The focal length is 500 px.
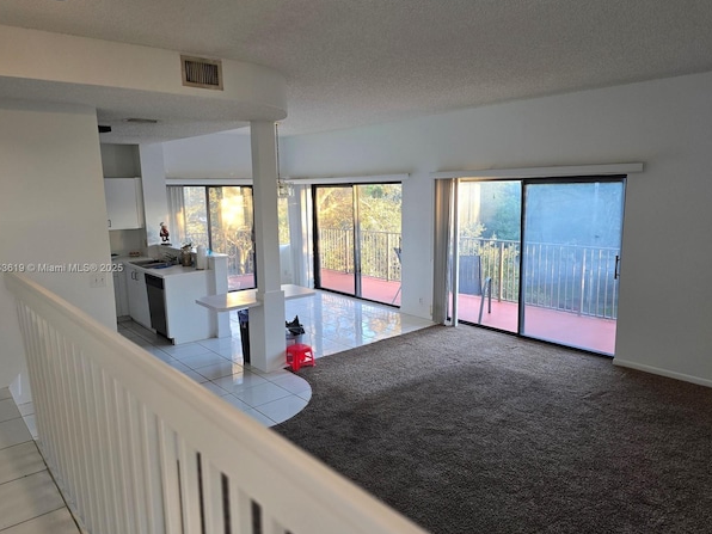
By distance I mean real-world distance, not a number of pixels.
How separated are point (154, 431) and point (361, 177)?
662cm

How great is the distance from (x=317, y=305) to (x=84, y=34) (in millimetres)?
5550

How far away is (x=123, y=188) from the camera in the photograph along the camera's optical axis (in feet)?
22.5

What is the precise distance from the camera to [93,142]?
12.7 feet

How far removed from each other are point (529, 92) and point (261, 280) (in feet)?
10.7

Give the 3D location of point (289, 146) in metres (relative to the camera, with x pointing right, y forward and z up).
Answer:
(-1.19, 9.00, 2.16)

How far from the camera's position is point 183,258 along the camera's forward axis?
21.3 ft

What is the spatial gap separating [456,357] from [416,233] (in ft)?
7.14

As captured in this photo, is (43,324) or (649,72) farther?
(649,72)

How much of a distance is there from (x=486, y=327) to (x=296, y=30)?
463 centimetres

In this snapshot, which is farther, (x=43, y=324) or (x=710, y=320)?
(x=710, y=320)

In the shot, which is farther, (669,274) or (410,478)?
(669,274)

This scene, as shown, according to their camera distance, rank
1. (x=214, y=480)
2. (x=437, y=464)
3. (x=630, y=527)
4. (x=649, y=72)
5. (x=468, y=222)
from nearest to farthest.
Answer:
(x=214, y=480), (x=630, y=527), (x=437, y=464), (x=649, y=72), (x=468, y=222)

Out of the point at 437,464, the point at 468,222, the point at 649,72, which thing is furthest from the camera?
the point at 468,222

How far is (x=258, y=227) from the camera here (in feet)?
15.7

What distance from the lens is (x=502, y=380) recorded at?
15.7 feet

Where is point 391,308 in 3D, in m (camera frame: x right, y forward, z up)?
(0.54, 7.71, -0.64)

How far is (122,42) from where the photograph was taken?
3.10m

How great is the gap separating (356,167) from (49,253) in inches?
191

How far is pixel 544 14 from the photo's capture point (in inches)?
109

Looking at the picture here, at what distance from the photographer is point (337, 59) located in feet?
11.7

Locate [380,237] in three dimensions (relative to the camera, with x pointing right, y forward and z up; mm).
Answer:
(392, 8106, 480)

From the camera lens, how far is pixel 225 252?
863cm
